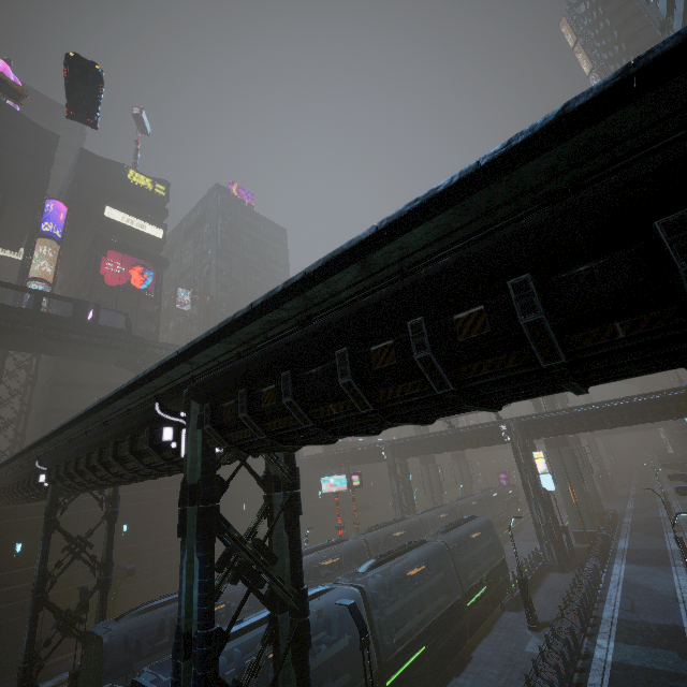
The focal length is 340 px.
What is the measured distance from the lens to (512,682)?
49.2ft

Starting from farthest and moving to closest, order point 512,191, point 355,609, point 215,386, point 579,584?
point 579,584 > point 355,609 > point 215,386 > point 512,191

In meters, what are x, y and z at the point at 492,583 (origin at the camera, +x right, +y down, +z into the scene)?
(9.76, 15.75, 22.55)

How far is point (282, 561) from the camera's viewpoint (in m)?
9.72

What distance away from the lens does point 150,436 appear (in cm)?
941

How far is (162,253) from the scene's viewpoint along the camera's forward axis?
74.5 metres

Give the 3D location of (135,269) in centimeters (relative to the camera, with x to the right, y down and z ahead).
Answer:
(-2761, -977, 4566)

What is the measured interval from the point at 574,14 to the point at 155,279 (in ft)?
262

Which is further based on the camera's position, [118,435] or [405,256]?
[118,435]

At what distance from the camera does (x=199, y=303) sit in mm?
57344

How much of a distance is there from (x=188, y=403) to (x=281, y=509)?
386 cm

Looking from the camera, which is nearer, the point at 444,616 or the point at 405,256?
the point at 405,256

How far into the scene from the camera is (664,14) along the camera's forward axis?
31969 mm

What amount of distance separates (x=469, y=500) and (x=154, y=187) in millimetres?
64791

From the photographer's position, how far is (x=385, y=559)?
17.1m

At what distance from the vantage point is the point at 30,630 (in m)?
14.4

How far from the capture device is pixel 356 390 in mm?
5262

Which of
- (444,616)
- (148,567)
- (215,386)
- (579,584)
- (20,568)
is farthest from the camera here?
(148,567)

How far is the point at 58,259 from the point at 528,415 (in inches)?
2122

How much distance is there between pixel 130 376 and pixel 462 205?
47.9m

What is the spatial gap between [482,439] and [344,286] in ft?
103

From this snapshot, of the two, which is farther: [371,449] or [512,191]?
[371,449]

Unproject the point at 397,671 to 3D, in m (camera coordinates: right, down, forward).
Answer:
(2.21, 13.37, 14.00)
